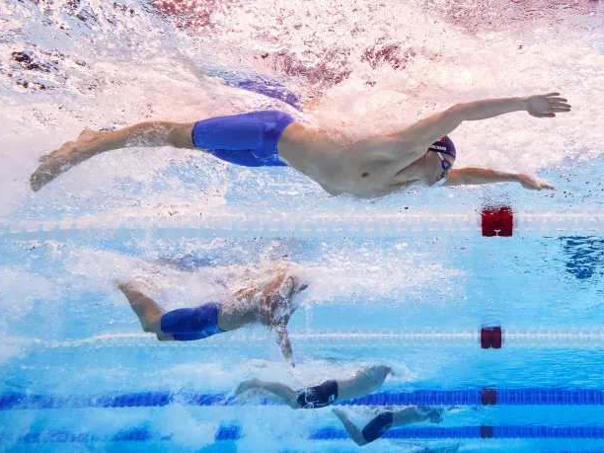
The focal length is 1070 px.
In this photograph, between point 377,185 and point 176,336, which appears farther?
point 176,336

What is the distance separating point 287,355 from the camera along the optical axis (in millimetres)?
9023

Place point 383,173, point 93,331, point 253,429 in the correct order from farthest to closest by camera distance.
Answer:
point 253,429
point 93,331
point 383,173

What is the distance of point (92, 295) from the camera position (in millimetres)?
10770

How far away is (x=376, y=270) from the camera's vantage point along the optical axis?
10043 mm

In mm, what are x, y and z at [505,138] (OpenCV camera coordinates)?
(1447, -624, 7614)

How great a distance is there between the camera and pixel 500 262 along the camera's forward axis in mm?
9580

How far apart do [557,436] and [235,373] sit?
157 inches

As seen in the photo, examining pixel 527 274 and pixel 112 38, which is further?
pixel 527 274

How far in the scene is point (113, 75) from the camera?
715 centimetres

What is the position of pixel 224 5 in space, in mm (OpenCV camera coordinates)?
(-471, -1345, 6513)

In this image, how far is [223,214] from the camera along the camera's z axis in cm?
907

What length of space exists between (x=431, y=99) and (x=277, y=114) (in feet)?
3.38

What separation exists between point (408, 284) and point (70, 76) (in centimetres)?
438

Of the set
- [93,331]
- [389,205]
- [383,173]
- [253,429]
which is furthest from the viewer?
[253,429]

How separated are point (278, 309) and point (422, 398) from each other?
15.4ft

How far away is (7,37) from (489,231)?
422 centimetres

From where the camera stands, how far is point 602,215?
8.70 m

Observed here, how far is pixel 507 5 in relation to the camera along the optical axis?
20.8 feet

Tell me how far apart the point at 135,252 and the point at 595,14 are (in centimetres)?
490

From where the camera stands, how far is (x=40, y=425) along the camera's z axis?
541 inches

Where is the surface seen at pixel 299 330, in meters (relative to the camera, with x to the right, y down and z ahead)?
(-0.03, 1.10, 11.34)

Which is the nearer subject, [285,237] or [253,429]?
[285,237]
